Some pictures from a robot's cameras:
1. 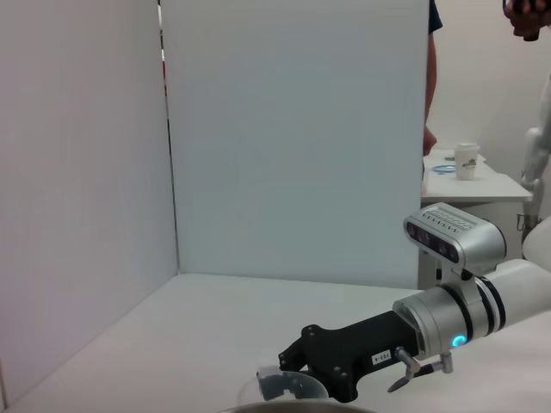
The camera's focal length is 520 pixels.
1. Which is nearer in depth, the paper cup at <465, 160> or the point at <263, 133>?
point at <263, 133>
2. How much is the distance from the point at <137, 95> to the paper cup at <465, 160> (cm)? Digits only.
136.2
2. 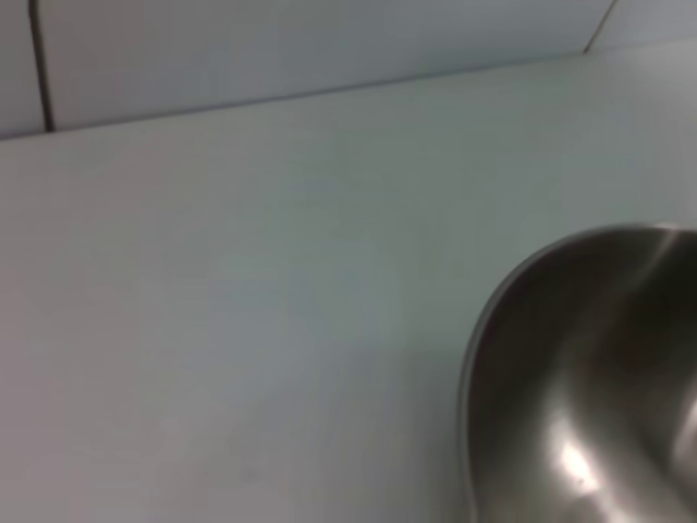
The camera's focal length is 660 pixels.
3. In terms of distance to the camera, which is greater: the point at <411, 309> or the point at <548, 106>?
point at <548, 106>
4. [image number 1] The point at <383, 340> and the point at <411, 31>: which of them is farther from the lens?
point at <411, 31>
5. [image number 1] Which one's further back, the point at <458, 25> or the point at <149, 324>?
point at <458, 25>
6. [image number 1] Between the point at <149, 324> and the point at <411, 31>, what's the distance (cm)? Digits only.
53.5
